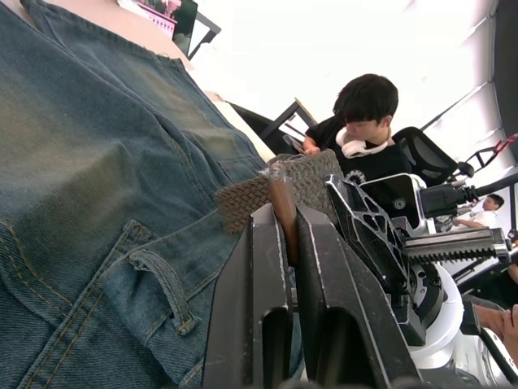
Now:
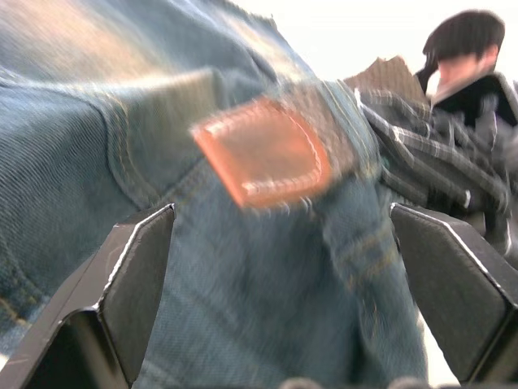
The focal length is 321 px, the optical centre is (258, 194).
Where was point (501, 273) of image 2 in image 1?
on the gripper
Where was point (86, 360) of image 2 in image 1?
on the gripper
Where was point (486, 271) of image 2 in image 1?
on the gripper
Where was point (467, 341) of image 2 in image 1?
on the gripper
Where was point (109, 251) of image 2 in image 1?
on the gripper
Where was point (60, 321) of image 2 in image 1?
on the gripper
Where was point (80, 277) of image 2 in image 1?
on the gripper
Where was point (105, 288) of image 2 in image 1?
on the gripper
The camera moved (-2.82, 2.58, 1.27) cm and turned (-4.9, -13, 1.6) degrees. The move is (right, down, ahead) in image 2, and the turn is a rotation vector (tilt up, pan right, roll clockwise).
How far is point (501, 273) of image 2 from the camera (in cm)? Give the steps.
Match in image 1: it moves with the camera, so can't triangulate
Estimated depth ≈ 6.4 cm
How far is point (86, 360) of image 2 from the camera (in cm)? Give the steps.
Match in image 1: it moves with the camera, so can't triangulate
Estimated depth ≈ 5.8 cm
